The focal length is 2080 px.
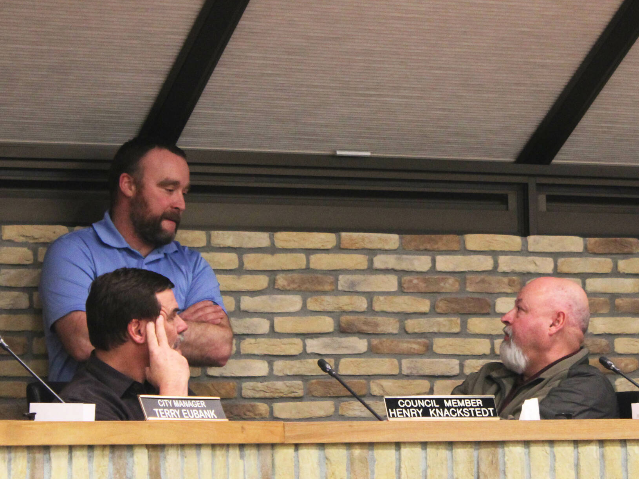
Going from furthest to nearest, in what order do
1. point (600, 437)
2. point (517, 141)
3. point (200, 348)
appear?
point (517, 141), point (200, 348), point (600, 437)

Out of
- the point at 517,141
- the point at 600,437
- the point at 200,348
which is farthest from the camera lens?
the point at 517,141

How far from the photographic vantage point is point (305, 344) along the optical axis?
776 cm

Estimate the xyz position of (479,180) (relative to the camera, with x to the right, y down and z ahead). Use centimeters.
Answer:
(61, -23, 794)

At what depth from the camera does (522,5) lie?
6903 mm

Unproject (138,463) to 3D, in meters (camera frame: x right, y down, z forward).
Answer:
(-0.32, 0.40, 3.67)

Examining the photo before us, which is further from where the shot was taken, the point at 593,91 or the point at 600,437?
the point at 593,91

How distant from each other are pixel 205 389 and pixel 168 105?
1.08 m

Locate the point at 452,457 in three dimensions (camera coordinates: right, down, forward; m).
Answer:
(0.25, 0.42, 4.00)

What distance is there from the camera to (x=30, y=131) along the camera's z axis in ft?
23.5

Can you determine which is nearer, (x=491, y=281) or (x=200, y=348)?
(x=200, y=348)

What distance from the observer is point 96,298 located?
17.4 ft

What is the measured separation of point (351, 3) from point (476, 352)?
1.83 meters

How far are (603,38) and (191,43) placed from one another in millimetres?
1471

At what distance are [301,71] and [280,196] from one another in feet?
2.82

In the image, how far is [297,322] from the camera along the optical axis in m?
7.76

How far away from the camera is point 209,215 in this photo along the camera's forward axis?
768 centimetres

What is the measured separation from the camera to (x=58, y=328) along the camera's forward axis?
6.58 m

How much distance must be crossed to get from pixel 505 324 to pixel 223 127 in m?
1.23

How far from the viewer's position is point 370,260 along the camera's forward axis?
7.90m

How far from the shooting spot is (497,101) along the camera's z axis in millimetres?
7536

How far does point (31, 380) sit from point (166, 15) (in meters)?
1.52
